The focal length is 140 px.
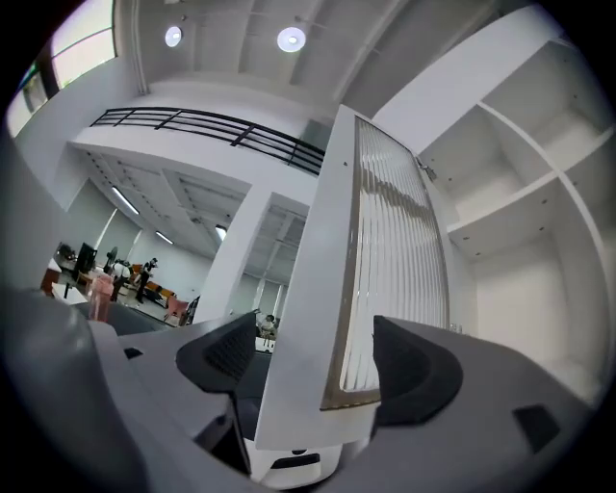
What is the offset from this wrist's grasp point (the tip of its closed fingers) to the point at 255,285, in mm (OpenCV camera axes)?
(-2280, 1676, 5727)

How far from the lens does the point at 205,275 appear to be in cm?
518.9

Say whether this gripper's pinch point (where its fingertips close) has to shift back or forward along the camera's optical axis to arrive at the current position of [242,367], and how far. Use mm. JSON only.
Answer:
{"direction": "back", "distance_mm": 45}

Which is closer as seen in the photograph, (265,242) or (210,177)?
(210,177)

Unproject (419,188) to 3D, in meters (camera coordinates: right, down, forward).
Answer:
(0.255, -0.132, 0.280)

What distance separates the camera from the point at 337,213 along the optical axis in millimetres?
159

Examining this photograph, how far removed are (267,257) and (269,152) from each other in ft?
8.793

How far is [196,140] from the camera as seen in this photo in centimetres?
126.5

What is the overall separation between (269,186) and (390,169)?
1.370 m

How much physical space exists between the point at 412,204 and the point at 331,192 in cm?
18.3

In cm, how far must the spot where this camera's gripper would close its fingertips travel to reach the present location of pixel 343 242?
8.0

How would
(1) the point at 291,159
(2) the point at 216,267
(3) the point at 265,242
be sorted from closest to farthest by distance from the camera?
(2) the point at 216,267, (1) the point at 291,159, (3) the point at 265,242

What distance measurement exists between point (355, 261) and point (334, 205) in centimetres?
6.7

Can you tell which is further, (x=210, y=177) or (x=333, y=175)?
(x=210, y=177)

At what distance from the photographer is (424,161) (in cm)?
38.9

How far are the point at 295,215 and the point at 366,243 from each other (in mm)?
1681

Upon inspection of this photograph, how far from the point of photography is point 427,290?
17.6 centimetres

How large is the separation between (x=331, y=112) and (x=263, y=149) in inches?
96.01

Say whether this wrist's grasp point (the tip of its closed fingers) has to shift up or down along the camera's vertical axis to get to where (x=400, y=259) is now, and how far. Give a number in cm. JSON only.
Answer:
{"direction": "up", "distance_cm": 3.4}

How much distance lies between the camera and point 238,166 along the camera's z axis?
1.359 meters

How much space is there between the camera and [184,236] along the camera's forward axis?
163.52 inches

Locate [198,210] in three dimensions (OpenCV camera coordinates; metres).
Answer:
(-2.261, -0.701, 2.513)

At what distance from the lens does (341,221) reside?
0.156 meters

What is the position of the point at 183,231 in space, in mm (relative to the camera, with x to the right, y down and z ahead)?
(-4018, -419, 3775)

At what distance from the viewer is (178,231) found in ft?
12.799

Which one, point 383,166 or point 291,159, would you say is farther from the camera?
point 291,159

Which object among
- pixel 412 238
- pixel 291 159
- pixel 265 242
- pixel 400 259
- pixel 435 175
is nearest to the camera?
pixel 400 259
